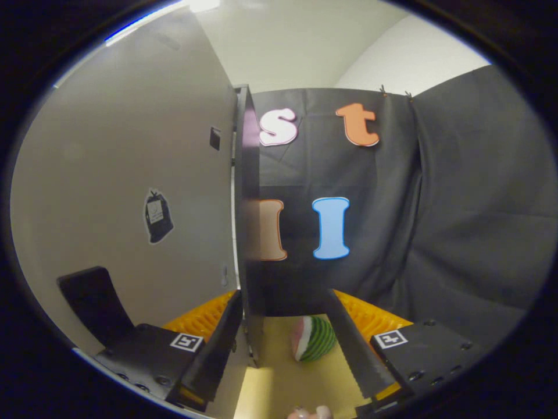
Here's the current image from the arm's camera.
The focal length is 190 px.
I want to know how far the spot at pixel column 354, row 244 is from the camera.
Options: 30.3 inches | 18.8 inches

30.3 inches

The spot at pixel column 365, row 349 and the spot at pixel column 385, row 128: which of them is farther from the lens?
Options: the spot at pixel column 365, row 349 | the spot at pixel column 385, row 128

the spot at pixel column 385, row 128

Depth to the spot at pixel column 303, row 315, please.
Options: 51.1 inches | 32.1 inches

32.1 inches

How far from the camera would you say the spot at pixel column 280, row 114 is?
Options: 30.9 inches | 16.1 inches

30.9 inches

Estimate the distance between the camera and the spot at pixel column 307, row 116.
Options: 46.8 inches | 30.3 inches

30.3 inches

